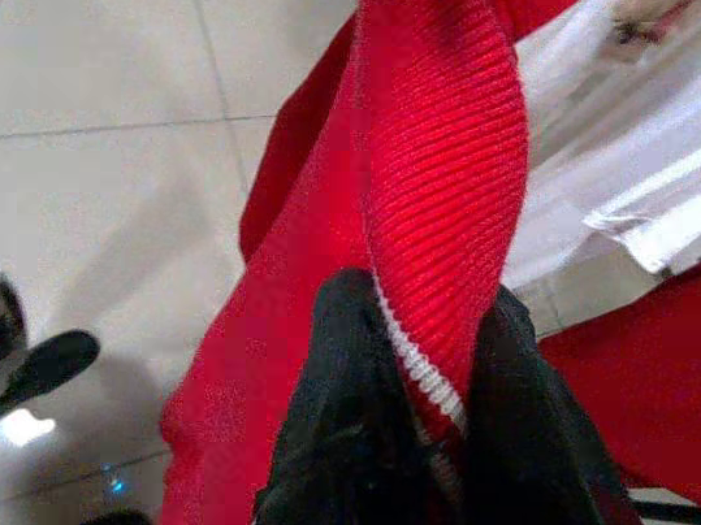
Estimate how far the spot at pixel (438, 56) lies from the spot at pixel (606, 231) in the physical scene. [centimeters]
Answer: 53.1
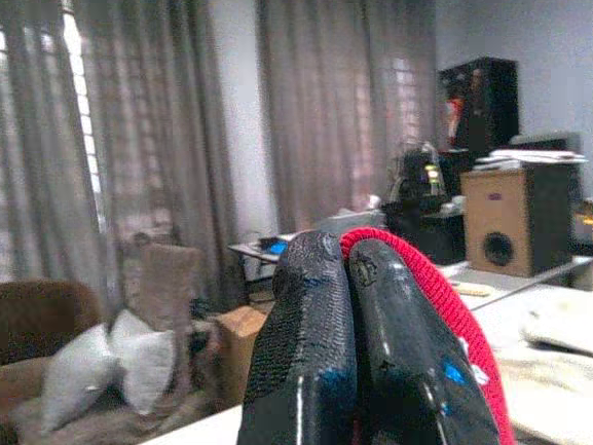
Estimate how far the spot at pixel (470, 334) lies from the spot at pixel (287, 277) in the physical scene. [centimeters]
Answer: 4.0
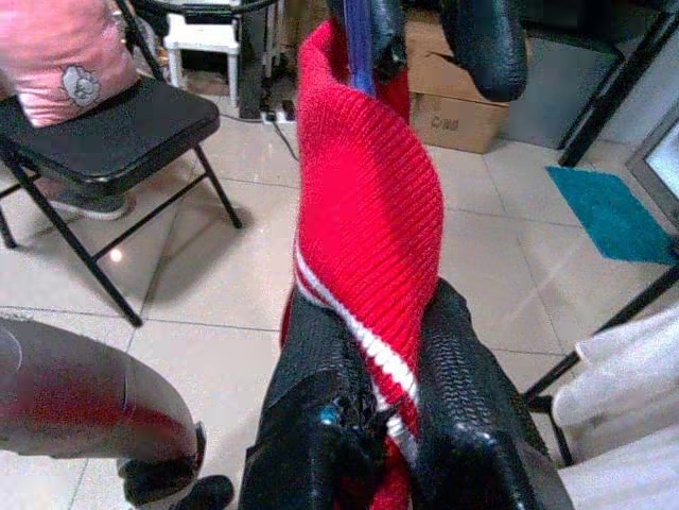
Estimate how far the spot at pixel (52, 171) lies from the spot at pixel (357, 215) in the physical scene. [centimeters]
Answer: 91.3
